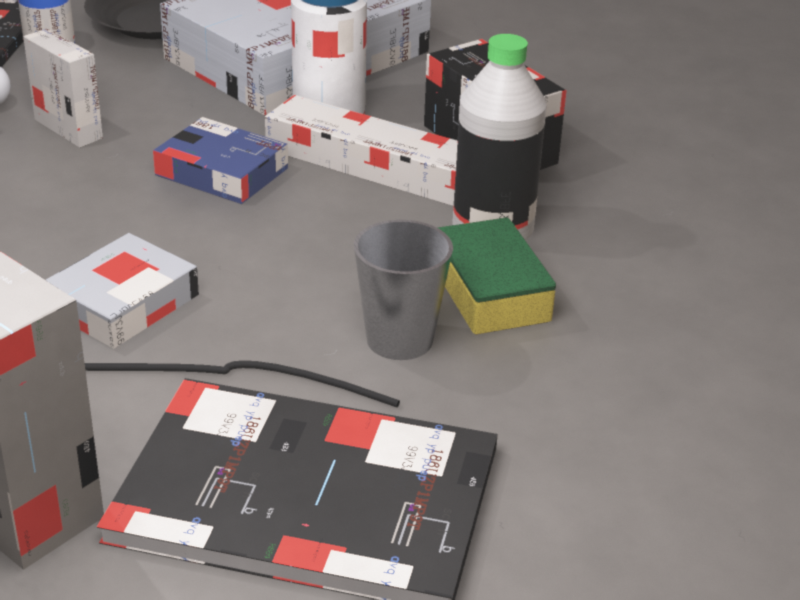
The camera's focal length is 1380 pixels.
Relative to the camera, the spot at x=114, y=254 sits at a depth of 106 centimeters.
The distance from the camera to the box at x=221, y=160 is 119 centimeters.
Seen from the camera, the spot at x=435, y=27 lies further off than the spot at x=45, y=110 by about 22 centimeters.
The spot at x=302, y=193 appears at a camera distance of 120 centimeters.
